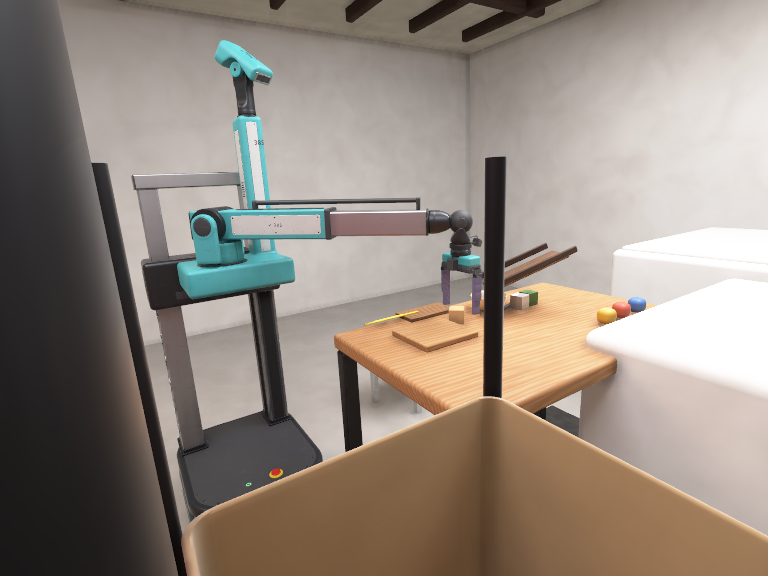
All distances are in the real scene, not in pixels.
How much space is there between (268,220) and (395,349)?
56.9cm

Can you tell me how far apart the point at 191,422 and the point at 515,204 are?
13.461ft

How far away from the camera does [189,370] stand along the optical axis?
159.8cm

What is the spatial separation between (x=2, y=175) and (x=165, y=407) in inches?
116.35

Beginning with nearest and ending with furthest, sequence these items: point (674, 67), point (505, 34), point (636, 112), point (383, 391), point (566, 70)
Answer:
point (383, 391) → point (674, 67) → point (636, 112) → point (566, 70) → point (505, 34)

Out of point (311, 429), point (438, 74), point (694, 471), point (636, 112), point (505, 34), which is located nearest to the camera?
point (694, 471)

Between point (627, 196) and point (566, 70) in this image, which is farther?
point (566, 70)

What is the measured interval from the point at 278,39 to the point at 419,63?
5.217 ft

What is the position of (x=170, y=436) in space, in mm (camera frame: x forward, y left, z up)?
(2255, 1154, -803)

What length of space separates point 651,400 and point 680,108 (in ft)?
10.58

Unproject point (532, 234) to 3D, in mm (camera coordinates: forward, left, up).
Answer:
(4609, -1641, 591)

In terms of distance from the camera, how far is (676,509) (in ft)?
1.74

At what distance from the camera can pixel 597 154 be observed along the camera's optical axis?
384.7 centimetres

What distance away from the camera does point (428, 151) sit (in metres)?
4.87

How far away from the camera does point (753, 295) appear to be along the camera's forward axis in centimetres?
136.9

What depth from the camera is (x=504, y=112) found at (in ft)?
15.25

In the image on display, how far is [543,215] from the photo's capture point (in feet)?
14.59

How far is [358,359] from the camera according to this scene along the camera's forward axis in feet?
4.01

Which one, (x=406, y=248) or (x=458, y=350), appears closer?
(x=458, y=350)

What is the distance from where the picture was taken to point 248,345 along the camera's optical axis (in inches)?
138.73

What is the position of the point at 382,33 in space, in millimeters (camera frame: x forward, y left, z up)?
(4105, 15, 2504)

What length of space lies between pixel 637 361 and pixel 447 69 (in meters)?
4.63

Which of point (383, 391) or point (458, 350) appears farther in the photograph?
point (383, 391)
